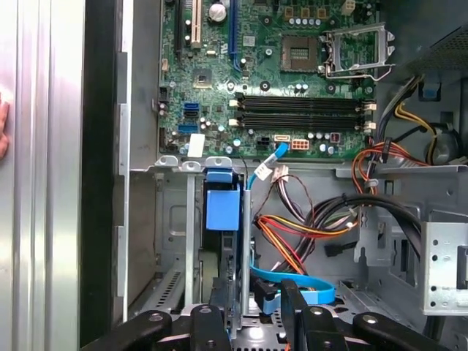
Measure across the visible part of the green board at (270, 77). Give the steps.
Physical size ≈ 23.8 cm
Edges: (161, 73), (371, 81)
Size in the image = sqrt((371 - 161)^2 + (81 - 73)^2) = 210 px
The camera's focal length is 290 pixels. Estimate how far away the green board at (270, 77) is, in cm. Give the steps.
Depth = focal length * physical size / size in the image = 290 * 23.8 / 210 = 32.9 cm
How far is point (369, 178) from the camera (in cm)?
31.2
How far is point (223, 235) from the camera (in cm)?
19.3
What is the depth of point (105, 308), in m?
0.173
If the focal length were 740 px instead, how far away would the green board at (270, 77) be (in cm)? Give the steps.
Depth = focal length * physical size / size in the image = 740 * 23.8 / 210 = 83.9 cm
